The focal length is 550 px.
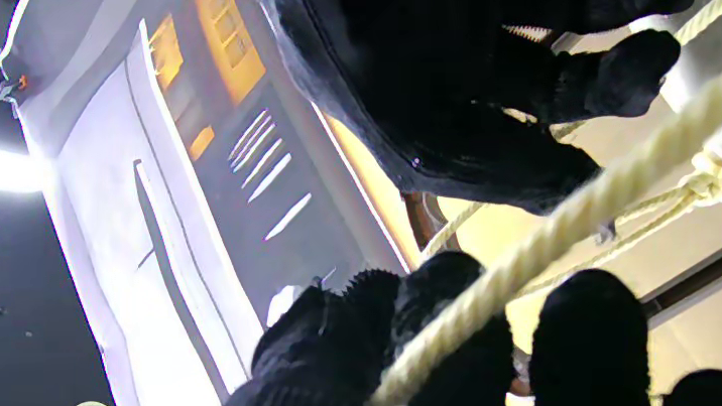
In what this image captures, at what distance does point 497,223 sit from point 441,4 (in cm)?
32.8

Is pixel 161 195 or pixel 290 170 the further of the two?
pixel 161 195

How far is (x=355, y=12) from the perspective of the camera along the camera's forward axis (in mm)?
127

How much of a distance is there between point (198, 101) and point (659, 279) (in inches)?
21.98

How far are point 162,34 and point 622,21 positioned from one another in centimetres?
73.0

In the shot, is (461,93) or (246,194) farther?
(246,194)

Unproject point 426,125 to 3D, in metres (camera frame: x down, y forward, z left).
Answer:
(-0.018, 0.135, -0.016)

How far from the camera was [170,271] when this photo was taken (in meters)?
0.703

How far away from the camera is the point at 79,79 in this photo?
93.3 centimetres

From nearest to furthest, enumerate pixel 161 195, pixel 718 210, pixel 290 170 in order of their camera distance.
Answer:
pixel 718 210
pixel 290 170
pixel 161 195

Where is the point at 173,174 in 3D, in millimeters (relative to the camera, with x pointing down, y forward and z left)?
(-29, 722, 222)

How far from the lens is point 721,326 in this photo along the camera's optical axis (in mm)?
338

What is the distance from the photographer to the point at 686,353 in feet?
1.151

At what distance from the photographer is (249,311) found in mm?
603

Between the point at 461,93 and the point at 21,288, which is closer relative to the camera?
the point at 461,93

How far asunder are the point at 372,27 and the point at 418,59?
1.3 cm

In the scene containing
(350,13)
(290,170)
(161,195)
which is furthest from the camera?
(161,195)

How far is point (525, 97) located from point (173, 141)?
24.56 inches

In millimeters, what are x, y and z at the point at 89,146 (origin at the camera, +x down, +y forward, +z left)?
(-74, 877, 383)

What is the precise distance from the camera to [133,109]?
810 millimetres

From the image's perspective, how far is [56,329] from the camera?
2154 mm

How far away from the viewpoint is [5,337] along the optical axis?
6.702 ft

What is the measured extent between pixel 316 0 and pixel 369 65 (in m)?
0.017
